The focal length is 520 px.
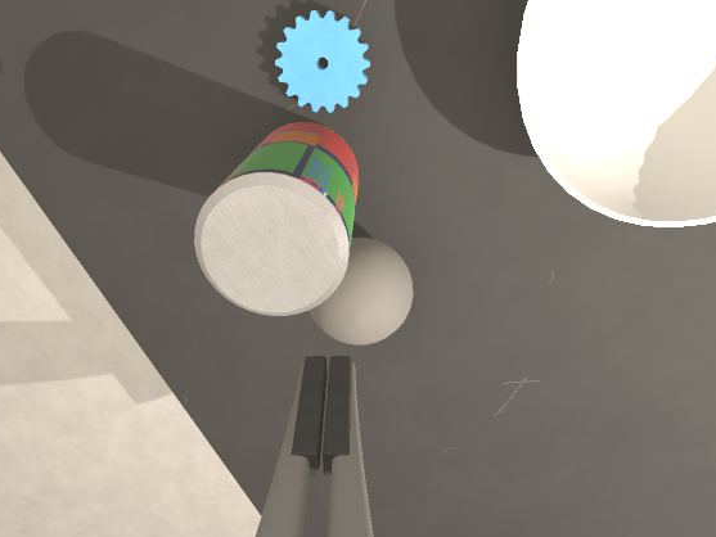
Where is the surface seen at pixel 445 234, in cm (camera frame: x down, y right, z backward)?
(-2.2, 5.7, -34.0)

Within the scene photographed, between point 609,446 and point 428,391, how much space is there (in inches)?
6.14

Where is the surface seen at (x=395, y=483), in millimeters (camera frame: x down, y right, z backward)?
(184, 32, -439)

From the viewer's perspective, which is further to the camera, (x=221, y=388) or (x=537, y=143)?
(x=221, y=388)

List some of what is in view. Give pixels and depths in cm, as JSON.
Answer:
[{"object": "gear", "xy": [331, 48], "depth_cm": 28.2}, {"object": "bowl", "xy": [649, 90], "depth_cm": 29.4}, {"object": "can", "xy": [282, 222], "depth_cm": 21.0}, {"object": "ball", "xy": [368, 296], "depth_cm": 28.9}]

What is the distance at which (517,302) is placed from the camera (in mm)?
359

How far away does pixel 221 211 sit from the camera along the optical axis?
0.684 ft

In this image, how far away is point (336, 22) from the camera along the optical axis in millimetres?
276

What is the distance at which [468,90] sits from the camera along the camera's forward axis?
0.988 feet

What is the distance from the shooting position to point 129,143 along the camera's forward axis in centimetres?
32.1

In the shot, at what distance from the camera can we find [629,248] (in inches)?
13.36

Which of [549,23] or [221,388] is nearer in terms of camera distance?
[549,23]

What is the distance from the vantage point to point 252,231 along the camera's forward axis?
0.21 meters

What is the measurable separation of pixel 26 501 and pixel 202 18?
63.66 inches

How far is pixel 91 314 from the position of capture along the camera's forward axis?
1.15 m

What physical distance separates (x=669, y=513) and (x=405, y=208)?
0.36 meters

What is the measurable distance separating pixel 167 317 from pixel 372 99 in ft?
0.69
